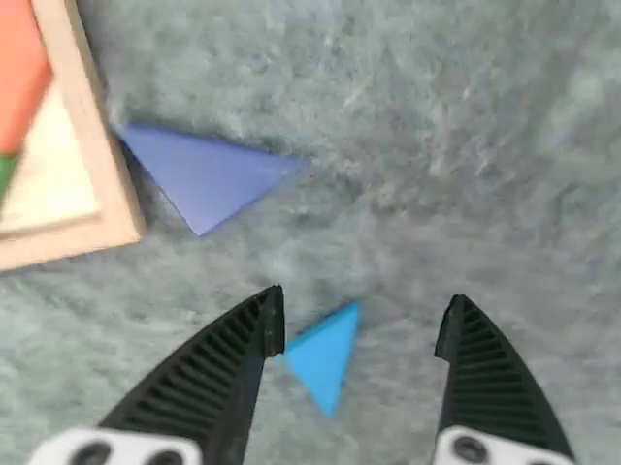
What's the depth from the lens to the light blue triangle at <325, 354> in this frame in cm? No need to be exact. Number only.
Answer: 17
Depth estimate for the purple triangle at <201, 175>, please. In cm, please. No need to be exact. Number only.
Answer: 15
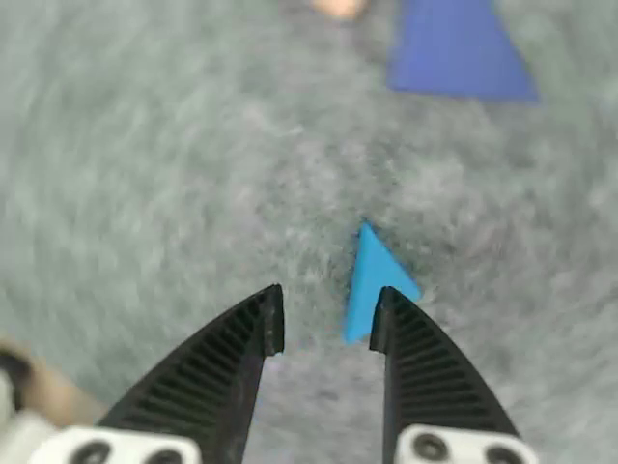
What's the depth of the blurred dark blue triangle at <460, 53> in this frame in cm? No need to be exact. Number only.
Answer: 13
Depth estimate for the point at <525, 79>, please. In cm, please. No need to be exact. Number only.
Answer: 14
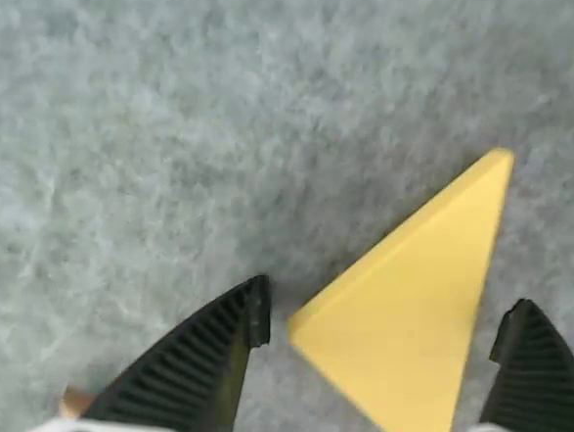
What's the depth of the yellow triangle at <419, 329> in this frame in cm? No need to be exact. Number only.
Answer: 12
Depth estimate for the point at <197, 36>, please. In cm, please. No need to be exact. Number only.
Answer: 10
